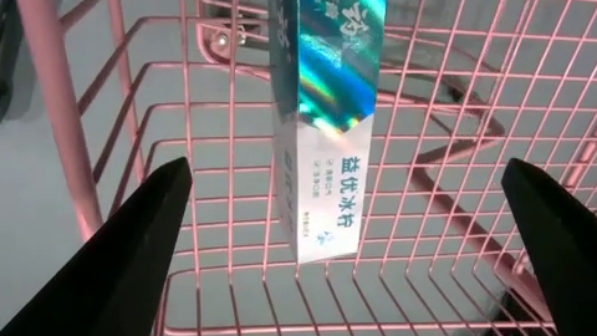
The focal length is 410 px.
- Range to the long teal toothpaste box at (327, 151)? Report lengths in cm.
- ~20.0 cm
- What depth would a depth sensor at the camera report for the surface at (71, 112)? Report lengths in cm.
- ~9.9 cm
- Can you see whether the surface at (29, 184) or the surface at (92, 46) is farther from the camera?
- the surface at (29, 184)
